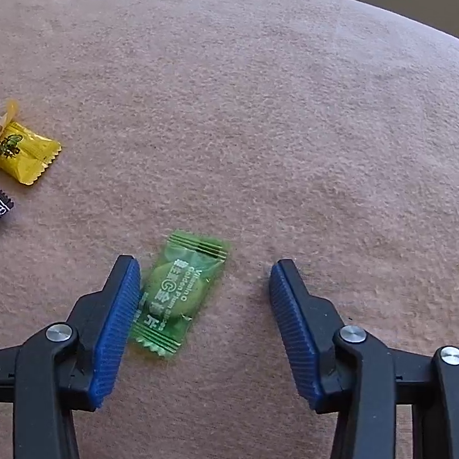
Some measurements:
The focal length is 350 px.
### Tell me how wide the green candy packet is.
About 2.1 centimetres.

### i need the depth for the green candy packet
About 12.6 centimetres.

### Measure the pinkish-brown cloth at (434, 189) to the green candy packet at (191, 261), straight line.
About 11.8 centimetres.

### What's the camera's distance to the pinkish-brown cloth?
About 14.0 centimetres.

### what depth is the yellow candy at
About 15.1 centimetres.

